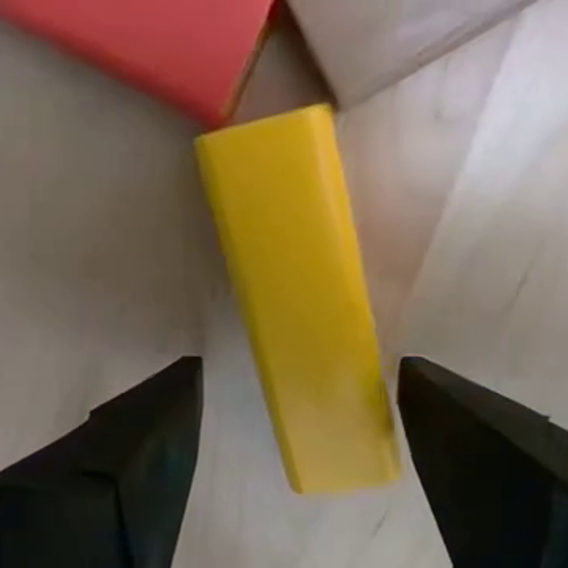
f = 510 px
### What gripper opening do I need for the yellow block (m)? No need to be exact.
0.02 metres wide.

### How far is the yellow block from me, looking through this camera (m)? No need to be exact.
Depth: 0.09 metres.

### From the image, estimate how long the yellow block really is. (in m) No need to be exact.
It's about 0.07 metres long.

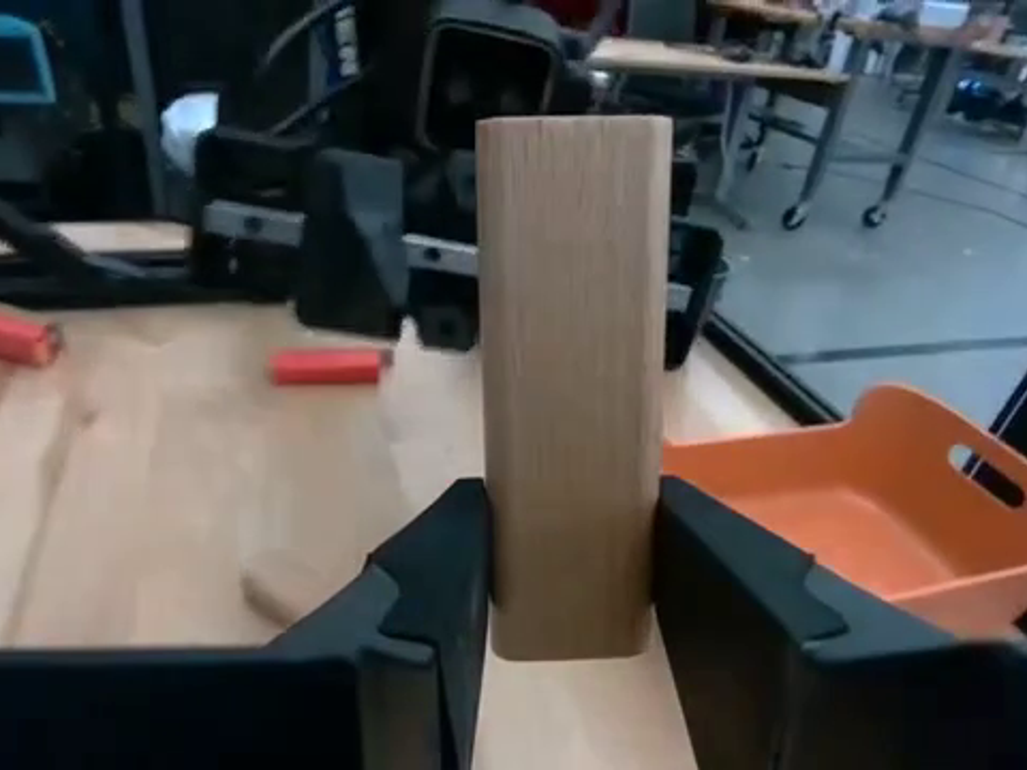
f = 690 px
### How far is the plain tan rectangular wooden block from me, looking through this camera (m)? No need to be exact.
Depth: 0.09 metres.

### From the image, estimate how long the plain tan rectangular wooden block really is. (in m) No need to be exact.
It's about 0.07 metres long.

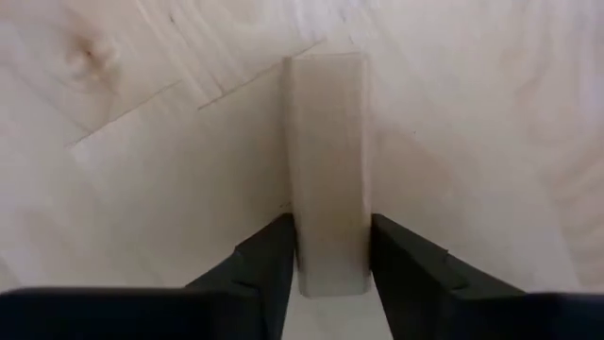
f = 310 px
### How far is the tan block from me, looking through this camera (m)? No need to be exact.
Depth: 0.09 metres.

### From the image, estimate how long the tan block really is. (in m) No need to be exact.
It's about 0.08 metres long.

